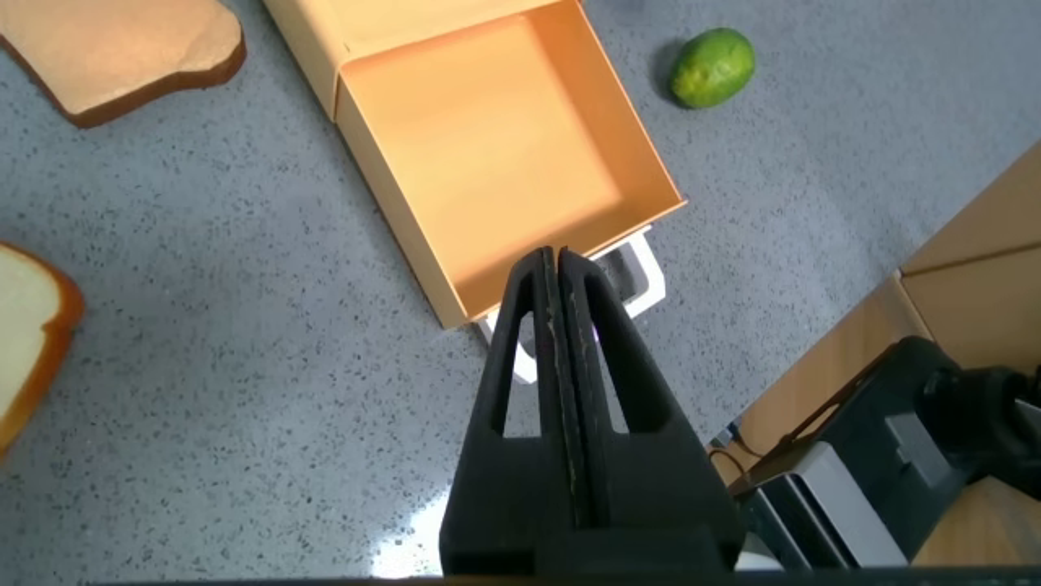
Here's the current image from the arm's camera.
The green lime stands 61 mm high.
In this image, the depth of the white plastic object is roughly 401 mm.
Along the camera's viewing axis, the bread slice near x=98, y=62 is 304 mm out.
